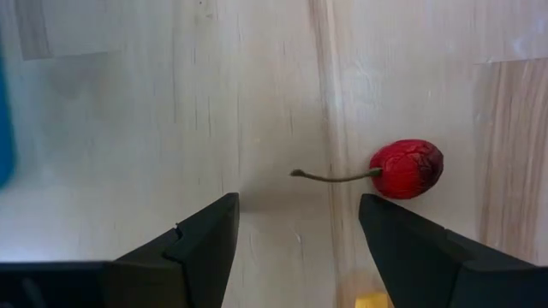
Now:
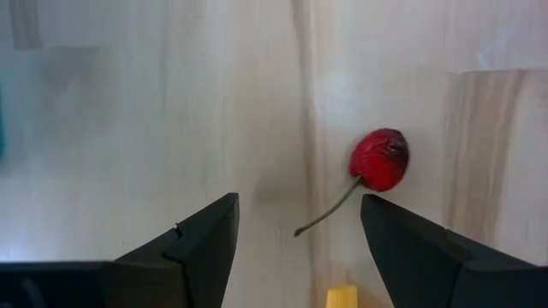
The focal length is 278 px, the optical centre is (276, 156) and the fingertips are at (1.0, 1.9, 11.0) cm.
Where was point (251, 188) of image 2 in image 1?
[267, 191]
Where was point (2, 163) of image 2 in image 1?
[15, 171]
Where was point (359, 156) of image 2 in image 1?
[384, 160]
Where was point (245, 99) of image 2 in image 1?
[260, 100]
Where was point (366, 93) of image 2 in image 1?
[390, 90]
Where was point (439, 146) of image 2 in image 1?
[470, 143]
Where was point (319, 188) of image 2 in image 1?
[342, 191]
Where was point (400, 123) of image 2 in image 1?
[427, 120]
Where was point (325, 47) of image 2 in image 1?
[346, 42]
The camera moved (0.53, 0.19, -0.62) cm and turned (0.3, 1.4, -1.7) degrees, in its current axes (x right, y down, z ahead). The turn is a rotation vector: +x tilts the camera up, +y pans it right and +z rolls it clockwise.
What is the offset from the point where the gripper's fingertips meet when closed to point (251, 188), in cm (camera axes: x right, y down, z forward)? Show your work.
Same point in image 1: (267, 191)
Lens distortion: small
Corrected for the turn = (267, 191) rotated by (-0.3, -1.4, 1.7) degrees = (259, 192)
Parallax in x = 259 - 251 = 8 px, too small to triangulate
Depth by eye ≈ 12.2 cm
Right of the camera = (x - centre x) · depth / focal length = (251 - 276) · 12.2 / 278 = -1.1 cm
Down from the camera = (y - centre y) · depth / focal length = (188 - 156) · 12.2 / 278 = 1.4 cm
From the fingertips = (right, down, depth) - fingertips = (-1.1, 1.4, 12.2) - (1.0, 1.9, 11.0) = (-2.1, -0.5, 1.2) cm
Between the fingers? maybe
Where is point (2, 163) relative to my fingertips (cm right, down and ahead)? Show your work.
Same point in image 1: (15, 171)
Lens distortion: small
Corrected for the turn = (15, 171) rotated by (-0.3, -1.4, 1.7) degrees = (1, 165)
Parallax in y = 165 - 163 = 2 px, too small to triangulate
Depth by eye ≈ 12.2 cm
Right of the camera = (x - centre x) · depth / focal length = (2 - 276) · 12.2 / 278 = -12.0 cm
Down from the camera = (y - centre y) · depth / focal length = (163 - 156) · 12.2 / 278 = 0.3 cm
From the fingertips = (right, down, depth) - fingertips = (-12.0, 0.3, 12.2) - (1.0, 1.9, 11.0) = (-13.0, -1.6, 1.2) cm
Between the fingers? no
